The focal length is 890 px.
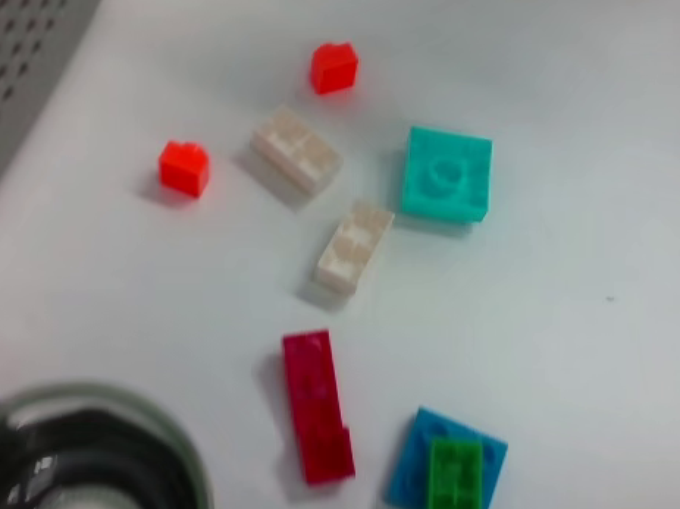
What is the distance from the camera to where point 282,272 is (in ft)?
1.044

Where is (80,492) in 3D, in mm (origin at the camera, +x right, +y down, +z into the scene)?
(-79, 73, 271)

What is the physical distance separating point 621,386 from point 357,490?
10.1 centimetres

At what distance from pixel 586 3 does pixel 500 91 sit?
66mm

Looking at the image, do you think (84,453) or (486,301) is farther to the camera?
(486,301)

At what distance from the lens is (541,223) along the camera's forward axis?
0.341 meters

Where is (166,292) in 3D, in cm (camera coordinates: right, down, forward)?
(-6.0, 1.3, 30.9)

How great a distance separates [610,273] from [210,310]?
5.81 inches

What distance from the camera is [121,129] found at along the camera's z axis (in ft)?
1.108

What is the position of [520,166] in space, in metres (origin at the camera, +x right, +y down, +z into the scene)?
(0.071, -0.034, 0.352)

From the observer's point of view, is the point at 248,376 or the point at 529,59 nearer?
the point at 248,376

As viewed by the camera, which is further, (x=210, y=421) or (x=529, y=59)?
(x=529, y=59)

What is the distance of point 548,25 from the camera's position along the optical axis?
388 mm

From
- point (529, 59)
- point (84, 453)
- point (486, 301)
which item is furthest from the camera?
point (529, 59)

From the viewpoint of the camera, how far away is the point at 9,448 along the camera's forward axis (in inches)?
10.61

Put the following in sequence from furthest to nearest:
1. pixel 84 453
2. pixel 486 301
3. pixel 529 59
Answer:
pixel 529 59, pixel 486 301, pixel 84 453

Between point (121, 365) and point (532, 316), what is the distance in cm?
14.5

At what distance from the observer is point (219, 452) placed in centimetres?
28.5

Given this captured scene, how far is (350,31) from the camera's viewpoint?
37.4 centimetres

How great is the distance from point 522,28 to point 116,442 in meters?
0.239

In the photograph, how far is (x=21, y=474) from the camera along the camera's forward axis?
0.879ft

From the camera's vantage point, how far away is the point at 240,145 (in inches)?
13.43

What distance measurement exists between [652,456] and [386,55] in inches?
7.33
